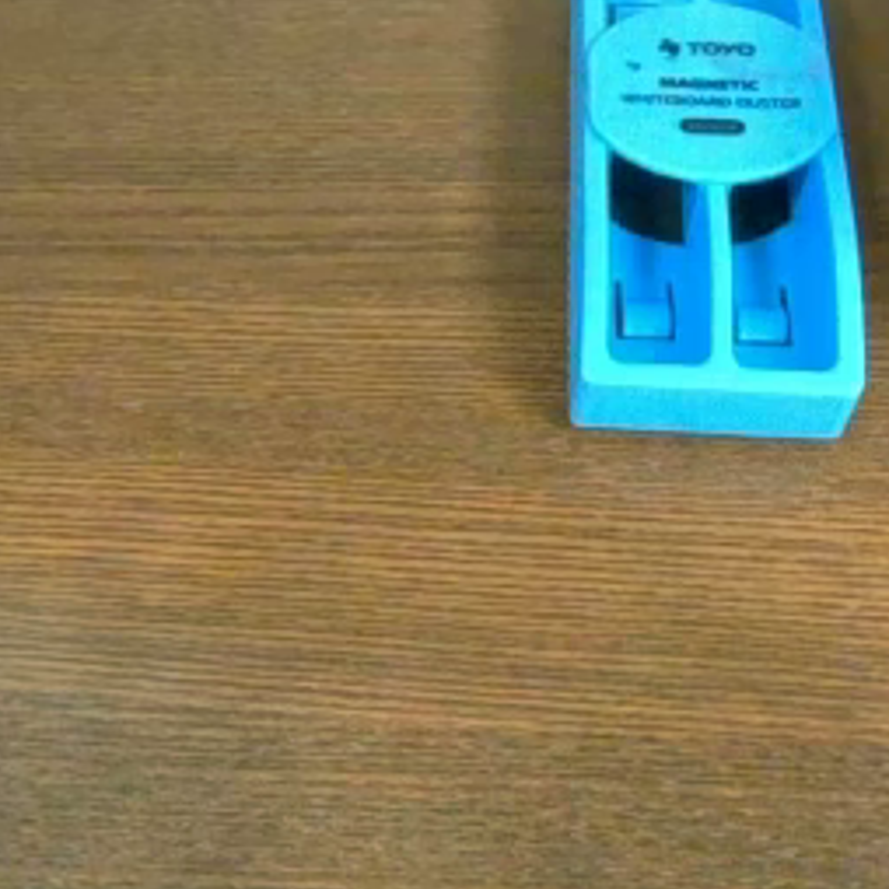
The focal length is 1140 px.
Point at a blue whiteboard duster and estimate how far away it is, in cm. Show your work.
Location: (715, 236)
Opposite edges: (572, 199), (848, 199)
Span in pixels = 848 − 572 = 276 px
Actual span ≈ 5.5 cm
Distance from the camera = focal length × actual span ÷ span in pixels = 1140 × 5.5 ÷ 276 = 22.7 cm
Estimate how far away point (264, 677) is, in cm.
20.7
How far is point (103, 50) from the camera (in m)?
0.29
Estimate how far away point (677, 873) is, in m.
0.19
